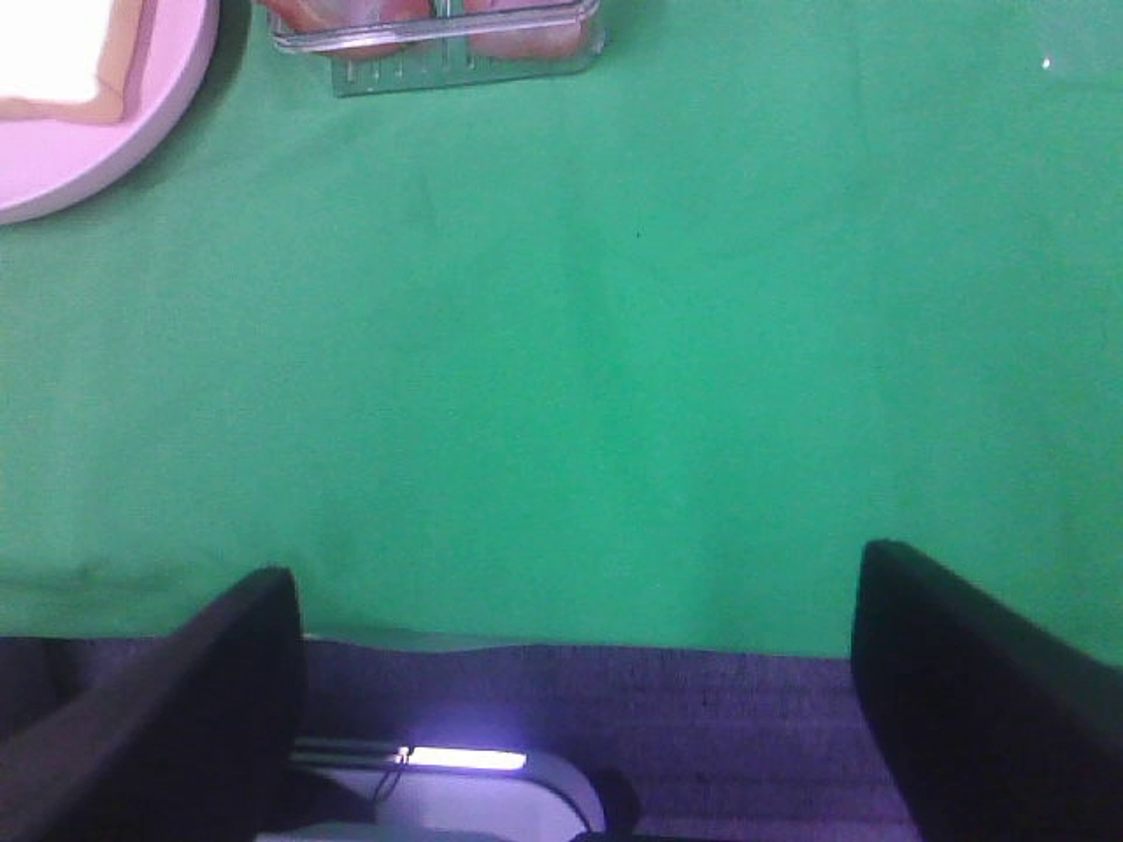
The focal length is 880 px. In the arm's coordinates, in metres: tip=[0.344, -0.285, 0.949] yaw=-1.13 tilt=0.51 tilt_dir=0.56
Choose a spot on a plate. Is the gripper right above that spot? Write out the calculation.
Plate: pixel (57, 162)
Spot straight below the gripper: (586, 550)
Error right in the image: about -0.233 m
Error up in the image: about 0.167 m
Image right, in the arm's axes = (cos(yaw), sin(yaw)) = (cos(-1.13), sin(-1.13)) = (0.427, -0.904)
Image up, in the arm's axes = (-sin(yaw), cos(yaw)) = (0.904, 0.427)
Move = error right * image right + error up * image up = -0.233 * (0.427, -0.904) + 0.167 * (0.904, 0.427) = (0.051, 0.282) m
Goal = tip + move = (0.344, -0.285) + (0.051, 0.282) = (0.395, -0.003) m
Distance to move = sqrt(0.051^2 + 0.282^2) = 0.287 m
Lined up (within 0.02 m)? 0.287 >= 0.02, so no
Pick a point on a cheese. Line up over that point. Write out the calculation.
Cheese: pixel (64, 48)
Spot straight below the gripper: (586, 550)
Error right in the image: about -0.222 m
Error up in the image: about 0.211 m
Image right, in the arm's axes = (cos(yaw), sin(yaw)) = (cos(-1.13), sin(-1.13)) = (0.427, -0.904)
Image up, in the arm's axes = (-sin(yaw), cos(yaw)) = (0.904, 0.427)
Move = error right * image right + error up * image up = -0.222 * (0.427, -0.904) + 0.211 * (0.904, 0.427) = (0.096, 0.291) m
Goal = tip + move = (0.344, -0.285) + (0.096, 0.291) = (0.440, 0.006) m
Distance to move = sqrt(0.096^2 + 0.291^2) = 0.306 m
Lined up to begin with (within 0.02 m)? 0.306 >= 0.02, so no
